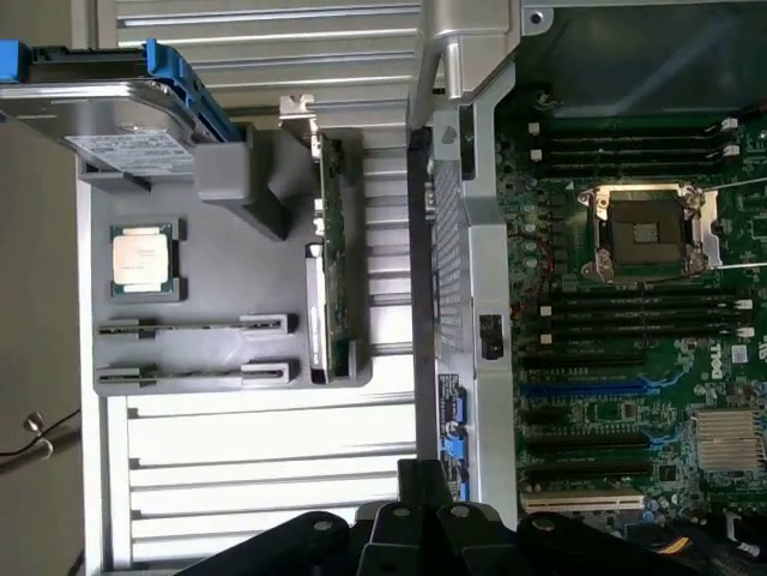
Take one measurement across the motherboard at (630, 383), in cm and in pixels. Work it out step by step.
Actual span ≈ 31.3 cm
Edges: (630, 118), (630, 528)
Span in pixels = 528 - 118 = 410 px
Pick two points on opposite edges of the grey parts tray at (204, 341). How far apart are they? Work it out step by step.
Actual span ≈ 21.8 cm
Edges: (91, 270), (365, 256)
Span in pixels = √((365 - 91)² + (270 - 256)²) = 274 px
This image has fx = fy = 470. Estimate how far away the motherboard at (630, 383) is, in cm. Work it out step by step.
Distance from the camera = focal length × actual span / span in pixels = 470 × 31.3 / 410 = 35.9 cm
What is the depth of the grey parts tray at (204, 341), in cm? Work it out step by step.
Distance from the camera = focal length × actual span / span in pixels = 470 × 21.8 / 274 = 37.4 cm
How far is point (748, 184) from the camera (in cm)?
36.4
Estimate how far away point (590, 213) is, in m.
0.361
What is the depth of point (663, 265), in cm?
36.0
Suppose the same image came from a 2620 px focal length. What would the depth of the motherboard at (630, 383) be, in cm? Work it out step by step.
Distance from the camera = focal length × actual span / span in pixels = 2620 × 31.3 / 410 = 200.0 cm
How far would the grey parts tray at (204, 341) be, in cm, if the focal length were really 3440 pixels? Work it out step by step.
Distance from the camera = focal length × actual span / span in pixels = 3440 × 21.8 / 274 = 273.7 cm
